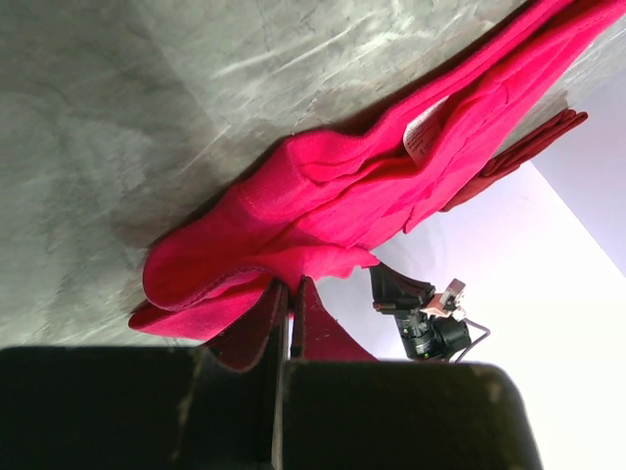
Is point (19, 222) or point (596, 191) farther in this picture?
point (596, 191)

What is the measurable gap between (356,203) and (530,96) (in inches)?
5.34

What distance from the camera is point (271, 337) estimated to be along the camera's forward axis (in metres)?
0.086

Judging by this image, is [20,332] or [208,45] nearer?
[208,45]

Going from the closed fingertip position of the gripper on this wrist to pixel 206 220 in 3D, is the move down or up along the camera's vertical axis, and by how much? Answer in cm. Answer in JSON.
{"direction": "up", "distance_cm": 2.3}

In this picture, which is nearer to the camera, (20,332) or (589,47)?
(20,332)

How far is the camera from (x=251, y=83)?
86 millimetres

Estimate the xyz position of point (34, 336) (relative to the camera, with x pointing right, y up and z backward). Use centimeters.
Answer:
(-10.5, -3.8, -14.4)

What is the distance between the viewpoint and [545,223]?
2.984 ft

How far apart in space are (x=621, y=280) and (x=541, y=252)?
0.180m

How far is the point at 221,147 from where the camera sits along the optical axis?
4.02 inches

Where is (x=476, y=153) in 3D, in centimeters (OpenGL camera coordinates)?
(15.5, 7.9, -35.7)

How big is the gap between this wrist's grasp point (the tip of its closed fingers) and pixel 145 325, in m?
0.091

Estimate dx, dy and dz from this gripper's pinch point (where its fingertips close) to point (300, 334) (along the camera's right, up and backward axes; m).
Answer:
(0.003, -0.005, 0.061)

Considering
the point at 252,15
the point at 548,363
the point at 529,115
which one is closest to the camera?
the point at 252,15

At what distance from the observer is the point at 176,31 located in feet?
0.204

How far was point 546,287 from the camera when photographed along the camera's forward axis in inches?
35.26

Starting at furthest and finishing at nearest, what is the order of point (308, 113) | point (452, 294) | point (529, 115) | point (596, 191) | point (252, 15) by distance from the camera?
1. point (596, 191)
2. point (452, 294)
3. point (529, 115)
4. point (308, 113)
5. point (252, 15)

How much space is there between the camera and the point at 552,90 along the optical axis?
35.1 cm

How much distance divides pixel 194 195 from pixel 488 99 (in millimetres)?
139

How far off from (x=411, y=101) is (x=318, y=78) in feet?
0.183

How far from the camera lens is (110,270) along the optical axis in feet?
0.429

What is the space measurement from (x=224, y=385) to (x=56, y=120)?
0.053m

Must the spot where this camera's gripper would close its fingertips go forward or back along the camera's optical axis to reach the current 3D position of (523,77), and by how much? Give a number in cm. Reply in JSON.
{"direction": "forward", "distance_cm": 3.0}

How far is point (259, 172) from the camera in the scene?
4.90 inches

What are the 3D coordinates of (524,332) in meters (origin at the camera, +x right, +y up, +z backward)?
(0.503, -0.224, -0.895)

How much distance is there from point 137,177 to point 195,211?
3.6 cm
